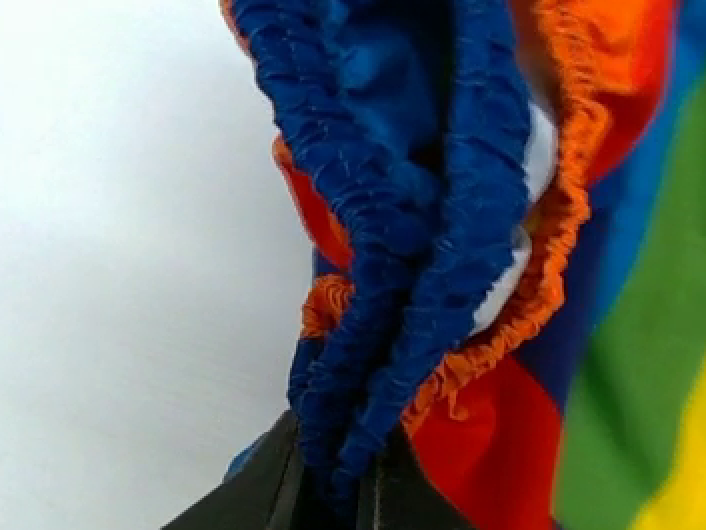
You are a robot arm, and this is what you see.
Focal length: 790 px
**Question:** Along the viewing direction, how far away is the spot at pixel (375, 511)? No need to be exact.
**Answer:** The camera is separated from the spot at pixel (375, 511) by 4 in.

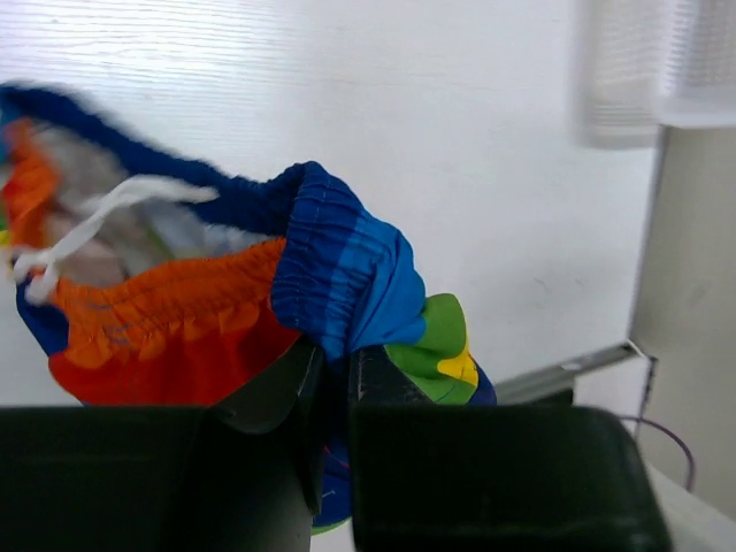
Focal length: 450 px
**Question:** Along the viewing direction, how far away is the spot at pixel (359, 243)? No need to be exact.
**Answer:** The camera is separated from the spot at pixel (359, 243) by 5 in.

